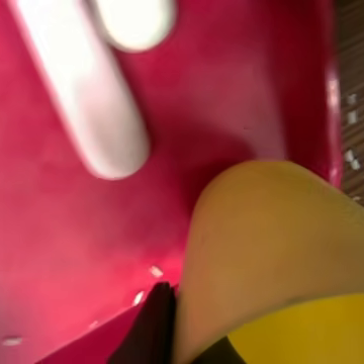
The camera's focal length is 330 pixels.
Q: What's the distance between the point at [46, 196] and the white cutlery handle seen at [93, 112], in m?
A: I'd say 0.037m.
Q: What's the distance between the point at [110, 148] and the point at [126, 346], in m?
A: I'd say 0.064m.
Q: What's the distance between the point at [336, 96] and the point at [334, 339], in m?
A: I'd say 0.092m.
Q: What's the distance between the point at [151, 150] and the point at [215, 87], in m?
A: I'd say 0.033m.
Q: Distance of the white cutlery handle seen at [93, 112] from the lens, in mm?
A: I'd say 100mm.
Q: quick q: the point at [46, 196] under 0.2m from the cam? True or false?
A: True.
